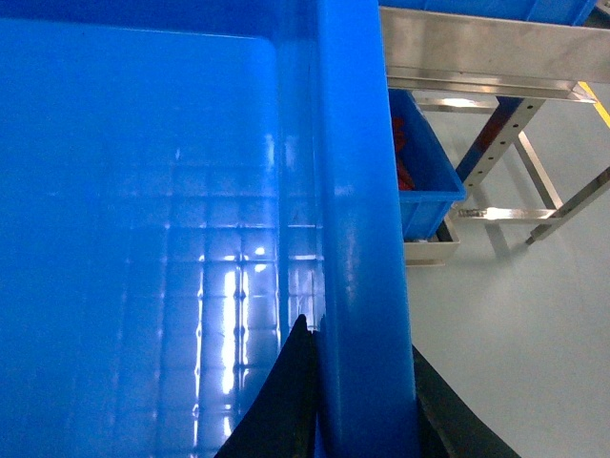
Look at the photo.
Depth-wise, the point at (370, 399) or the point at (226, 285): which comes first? the point at (370, 399)
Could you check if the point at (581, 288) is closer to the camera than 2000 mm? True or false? true
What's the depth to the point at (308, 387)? ~69 mm
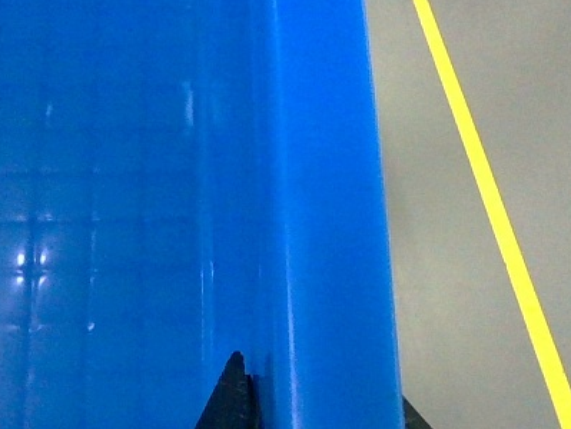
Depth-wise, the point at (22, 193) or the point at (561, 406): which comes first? the point at (22, 193)
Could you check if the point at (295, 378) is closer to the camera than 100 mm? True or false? true
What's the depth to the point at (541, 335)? ~1307 mm
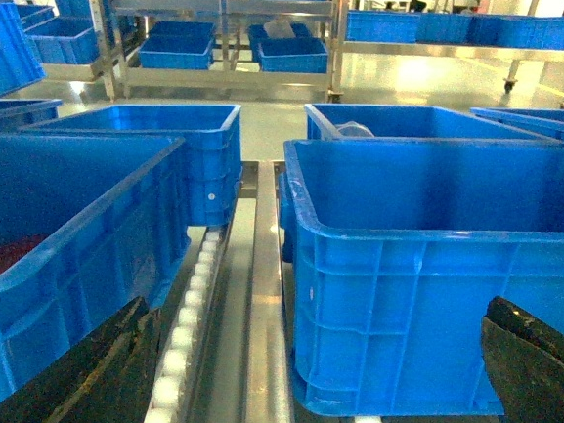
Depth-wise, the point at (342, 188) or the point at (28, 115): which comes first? the point at (342, 188)
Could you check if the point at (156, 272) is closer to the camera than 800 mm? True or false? true
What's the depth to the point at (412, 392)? ~306 mm
